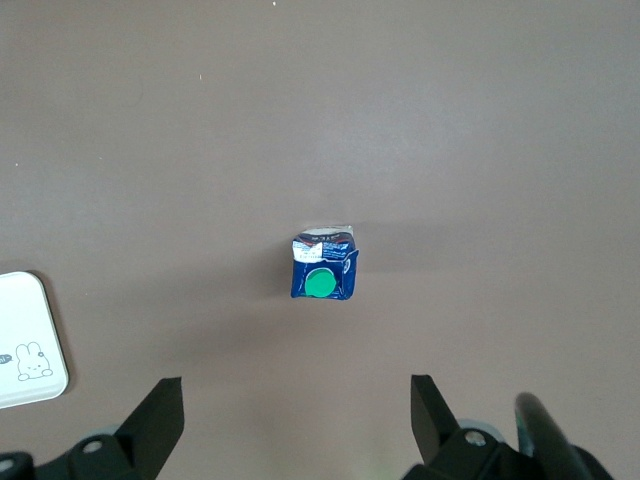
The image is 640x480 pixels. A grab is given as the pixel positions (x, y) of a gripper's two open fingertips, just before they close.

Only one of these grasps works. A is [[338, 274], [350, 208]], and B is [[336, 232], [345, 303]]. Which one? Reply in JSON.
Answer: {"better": "B", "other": "finger_hits_object"}

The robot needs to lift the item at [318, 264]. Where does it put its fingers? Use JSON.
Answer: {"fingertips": [[285, 266], [361, 270]]}

